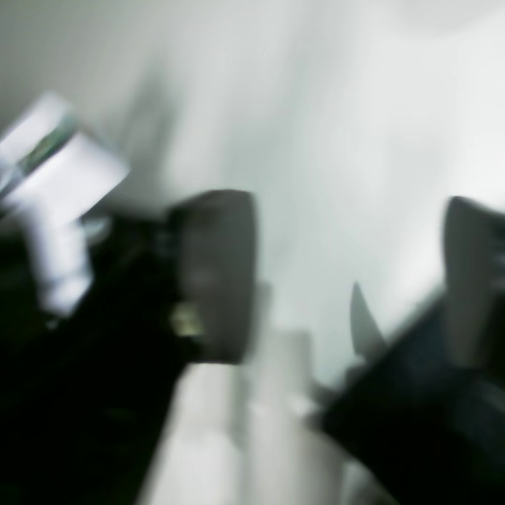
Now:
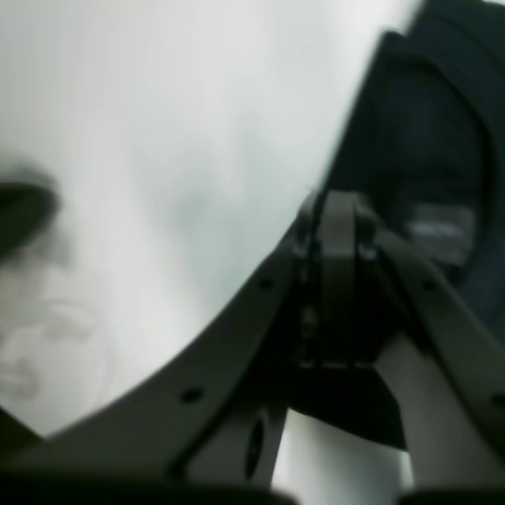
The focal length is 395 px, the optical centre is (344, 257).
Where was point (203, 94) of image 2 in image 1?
[315, 185]
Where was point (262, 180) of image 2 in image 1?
[344, 274]
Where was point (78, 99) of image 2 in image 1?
[204, 148]
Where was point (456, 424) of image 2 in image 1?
on the gripper
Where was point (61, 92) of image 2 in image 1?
[191, 137]
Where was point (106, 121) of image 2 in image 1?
[223, 175]
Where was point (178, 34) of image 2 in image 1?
[310, 129]
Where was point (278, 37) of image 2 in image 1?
[393, 163]
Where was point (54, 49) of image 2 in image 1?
[197, 100]
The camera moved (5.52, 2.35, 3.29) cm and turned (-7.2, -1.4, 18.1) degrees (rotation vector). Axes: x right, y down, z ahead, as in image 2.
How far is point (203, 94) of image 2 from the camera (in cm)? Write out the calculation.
In image 1: (315, 185)
Lens distortion: small
Without the rotation = (315, 185) rotated by (7.2, 1.4, -18.1) degrees = (294, 145)
Disparity in x = 294 − 203 = 91 px
Pixels from centre = 294 − 344 = -50 px
Depth = (focal length × move right − pixels from centre × move ahead) ÷ disparity = (395 × 5.52 − (-50) × 3.29) ÷ 91 = (2180.4 − (-164.5)) ÷ 91 = 2344.9 ÷ 91 = 25.8 cm
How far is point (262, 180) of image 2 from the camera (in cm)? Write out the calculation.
In image 1: (344, 274)
Lens distortion: small
Without the rotation = (344, 274) rotated by (7.2, 1.4, -18.1) degrees = (351, 223)
Disparity in x = 351 − 262 = 89 px
Pixels from centre = 351 − 344 = 7 px
Depth = (focal length × move right − pixels from centre × move ahead) ÷ disparity = (395 × 5.52 − 7 × 3.29) ÷ 89 = (2180.4 − 23.03) ÷ 89 = 2157.37 ÷ 89 = 24.2 cm
